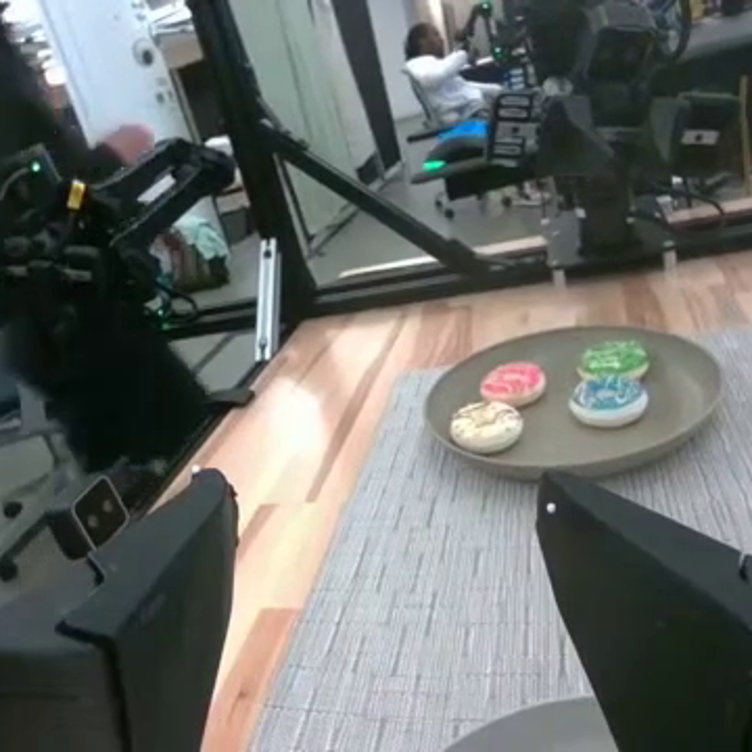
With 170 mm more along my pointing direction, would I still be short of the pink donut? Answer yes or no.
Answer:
yes
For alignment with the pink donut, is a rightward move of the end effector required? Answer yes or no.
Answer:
yes
